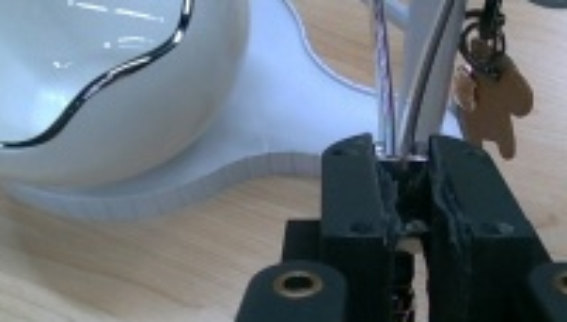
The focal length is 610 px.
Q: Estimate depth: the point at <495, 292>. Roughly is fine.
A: 8 centimetres from the camera.
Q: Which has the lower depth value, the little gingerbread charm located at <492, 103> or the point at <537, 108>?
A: That would be the little gingerbread charm located at <492, 103>.
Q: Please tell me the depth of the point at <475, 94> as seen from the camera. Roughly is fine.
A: Somewhere near 23 centimetres.
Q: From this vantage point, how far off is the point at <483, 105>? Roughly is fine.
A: 23 centimetres.
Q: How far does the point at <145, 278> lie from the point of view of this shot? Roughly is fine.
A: It's 25 centimetres away.
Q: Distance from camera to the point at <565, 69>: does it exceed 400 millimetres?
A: No.
